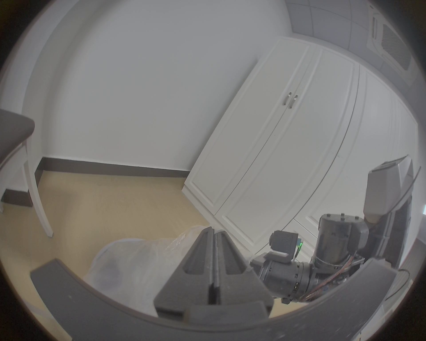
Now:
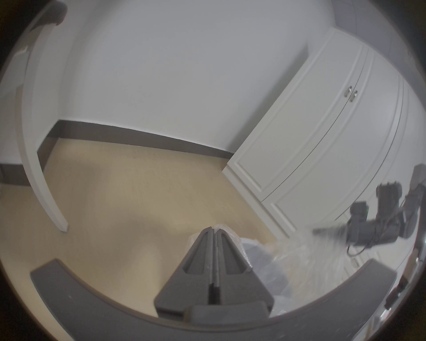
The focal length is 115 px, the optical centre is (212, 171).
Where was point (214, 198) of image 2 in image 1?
[168, 215]
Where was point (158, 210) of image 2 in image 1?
[115, 225]
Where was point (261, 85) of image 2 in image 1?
[209, 109]
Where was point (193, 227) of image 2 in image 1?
[142, 238]
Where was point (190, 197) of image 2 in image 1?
[143, 215]
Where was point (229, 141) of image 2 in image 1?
[189, 162]
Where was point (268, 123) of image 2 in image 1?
[214, 144]
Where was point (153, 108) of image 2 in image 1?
[112, 145]
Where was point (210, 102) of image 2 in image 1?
[160, 132]
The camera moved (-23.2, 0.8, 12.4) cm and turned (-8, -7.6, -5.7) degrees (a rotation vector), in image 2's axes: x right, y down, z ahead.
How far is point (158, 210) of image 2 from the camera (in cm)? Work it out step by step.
Match in image 1: (115, 225)
Lens distortion: too large to triangulate
Estimated depth ≈ 39.2 cm
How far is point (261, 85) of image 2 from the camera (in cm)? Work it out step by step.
Match in image 1: (209, 109)
Lens distortion: too large to triangulate
Estimated depth ≈ 73.6 cm
